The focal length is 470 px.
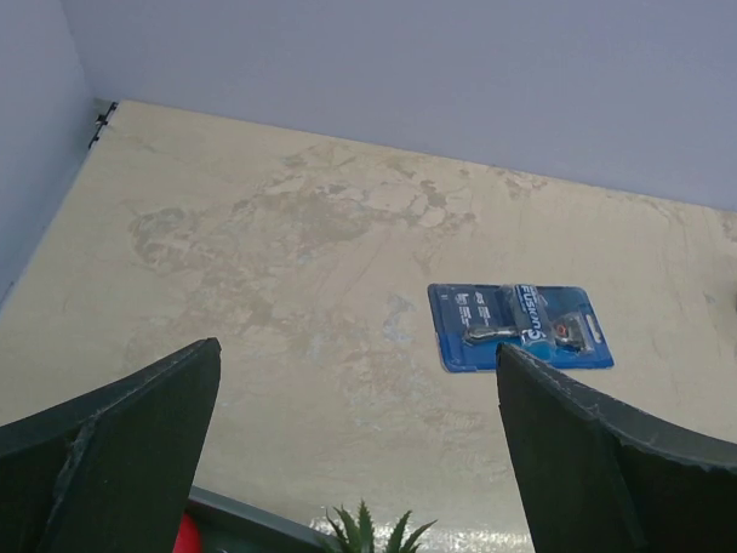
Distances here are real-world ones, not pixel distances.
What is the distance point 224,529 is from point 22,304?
0.272m

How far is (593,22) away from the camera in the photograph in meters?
0.493

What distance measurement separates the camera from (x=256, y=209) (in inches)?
20.81

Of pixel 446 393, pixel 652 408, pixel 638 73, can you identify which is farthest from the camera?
pixel 638 73

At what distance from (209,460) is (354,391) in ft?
0.435

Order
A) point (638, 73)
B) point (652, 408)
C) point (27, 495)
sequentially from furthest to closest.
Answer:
point (638, 73), point (652, 408), point (27, 495)

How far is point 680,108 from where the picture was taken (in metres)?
0.572

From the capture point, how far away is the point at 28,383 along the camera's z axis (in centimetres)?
38.2

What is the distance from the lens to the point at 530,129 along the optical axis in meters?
0.607

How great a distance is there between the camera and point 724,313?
0.581 metres

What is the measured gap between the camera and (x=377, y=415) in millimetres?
422

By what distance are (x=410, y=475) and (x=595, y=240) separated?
0.402m

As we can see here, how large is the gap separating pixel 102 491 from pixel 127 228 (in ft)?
1.477

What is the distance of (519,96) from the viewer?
0.570m

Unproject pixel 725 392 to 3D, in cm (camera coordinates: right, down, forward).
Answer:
(39.9, 12.9, 51.0)

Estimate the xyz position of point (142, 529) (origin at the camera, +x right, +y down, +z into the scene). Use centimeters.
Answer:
(-4.8, 5.4, 10.1)

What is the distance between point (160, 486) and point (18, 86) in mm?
489

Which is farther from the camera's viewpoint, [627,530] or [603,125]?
[603,125]

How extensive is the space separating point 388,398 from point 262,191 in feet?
0.907

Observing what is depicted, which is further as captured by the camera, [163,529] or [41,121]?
[41,121]

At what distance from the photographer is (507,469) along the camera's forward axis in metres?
0.415

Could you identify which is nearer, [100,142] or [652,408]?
[652,408]

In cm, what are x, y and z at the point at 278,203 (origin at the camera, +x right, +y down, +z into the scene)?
(-10.2, -8.3, 54.0)
